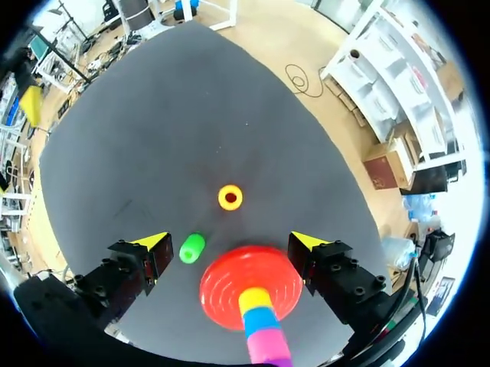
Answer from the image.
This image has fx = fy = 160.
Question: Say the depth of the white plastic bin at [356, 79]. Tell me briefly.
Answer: Looks like 0.885 m.

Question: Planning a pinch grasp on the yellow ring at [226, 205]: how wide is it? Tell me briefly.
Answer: About 0.030 m, judging by the image.

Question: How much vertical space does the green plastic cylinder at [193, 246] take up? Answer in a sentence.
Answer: It stands 0.053 m high.

